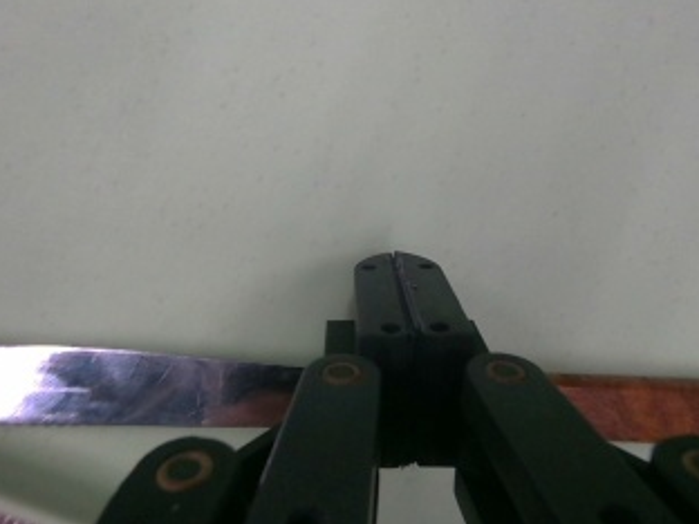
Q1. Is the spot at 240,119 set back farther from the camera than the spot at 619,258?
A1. Nope

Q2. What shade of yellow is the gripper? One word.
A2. Black

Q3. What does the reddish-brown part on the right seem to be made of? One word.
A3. Wood

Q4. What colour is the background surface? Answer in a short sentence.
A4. The background surface is pale greyish white.

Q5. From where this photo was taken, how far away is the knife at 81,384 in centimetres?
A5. About 10.9 centimetres from the camera.

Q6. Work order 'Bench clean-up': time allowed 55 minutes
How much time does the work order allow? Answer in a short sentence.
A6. The work order allows 55 minutes.

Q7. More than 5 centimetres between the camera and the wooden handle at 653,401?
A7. Yep

